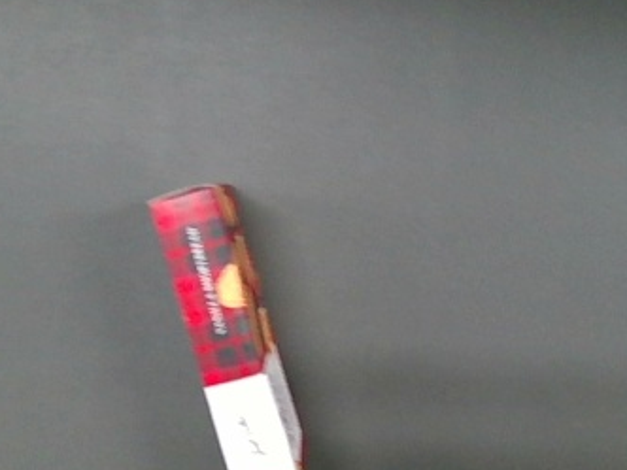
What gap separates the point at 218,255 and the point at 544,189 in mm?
257

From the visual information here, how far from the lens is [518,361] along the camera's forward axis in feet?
1.84

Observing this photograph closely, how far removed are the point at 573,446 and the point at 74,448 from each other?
0.39 m

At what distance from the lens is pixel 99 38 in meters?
0.54

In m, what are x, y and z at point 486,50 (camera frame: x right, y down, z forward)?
(0.125, -0.133, 0.546)

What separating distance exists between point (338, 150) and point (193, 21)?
14.0 cm

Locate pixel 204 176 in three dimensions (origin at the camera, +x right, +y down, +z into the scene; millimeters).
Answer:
(-81, -43, 546)

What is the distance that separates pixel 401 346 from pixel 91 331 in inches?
9.34

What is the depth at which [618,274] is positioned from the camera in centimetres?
55.8

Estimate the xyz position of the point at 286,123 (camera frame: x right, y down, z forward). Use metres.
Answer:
(-0.021, -0.081, 0.545)

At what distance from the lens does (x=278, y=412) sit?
46.0cm

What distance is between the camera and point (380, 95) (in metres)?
0.55

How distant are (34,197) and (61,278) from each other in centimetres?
6.4

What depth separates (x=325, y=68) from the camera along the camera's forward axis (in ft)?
1.78

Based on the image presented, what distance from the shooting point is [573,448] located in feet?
1.85

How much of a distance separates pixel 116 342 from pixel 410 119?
0.28m

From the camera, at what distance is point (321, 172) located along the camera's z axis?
0.55 m

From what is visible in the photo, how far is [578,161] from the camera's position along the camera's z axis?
55.2cm
